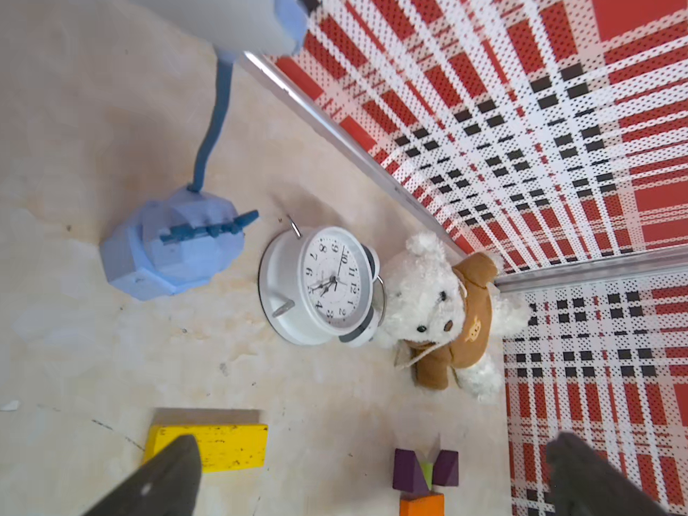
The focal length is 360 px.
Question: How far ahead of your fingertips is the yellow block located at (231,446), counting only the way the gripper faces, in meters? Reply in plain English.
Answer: The remaining forward travel before the fingers are even with the yellow block located at (231,446) is 0.121 m.

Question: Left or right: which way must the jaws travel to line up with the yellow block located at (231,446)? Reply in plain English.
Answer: For alignment with the yellow block located at (231,446), the direction of travel is left.

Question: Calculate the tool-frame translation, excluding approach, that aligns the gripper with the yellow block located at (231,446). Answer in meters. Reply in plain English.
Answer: The alignment correction needed for the yellow block located at (231,446) in gripper coordinates is 0.108 m left and 0.162 m down.

